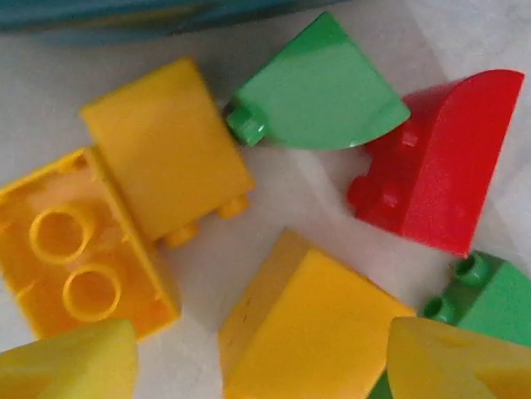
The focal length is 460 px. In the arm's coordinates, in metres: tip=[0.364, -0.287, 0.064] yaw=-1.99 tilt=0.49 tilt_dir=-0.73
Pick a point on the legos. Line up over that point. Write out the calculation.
Legos: at (305, 342)
Spot straight below the gripper: (249, 317)
Gap right in the picture ~ 0.012 m
Gap up in the picture ~ -0.005 m
Picture right, in the arm's axes = (cos(yaw), sin(yaw)) = (cos(-1.99), sin(-1.99)) = (-0.407, -0.913)
Picture up, in the arm's axes = (-sin(yaw), cos(yaw)) = (0.913, -0.407)
Move = gap right * picture right + gap up * picture up = 0.012 * (-0.407, -0.913) + (-0.005) * (0.913, -0.407) = (-0.009, -0.009) m
Target = tip + move = (0.364, -0.287) + (-0.009, -0.009) = (0.355, -0.296) m
Length of the move = sqrt((-0.009)**2 + (-0.009)**2) = 0.013 m
Lined up before the move (within 0.02 m)? 0.013 < 0.02, so yes
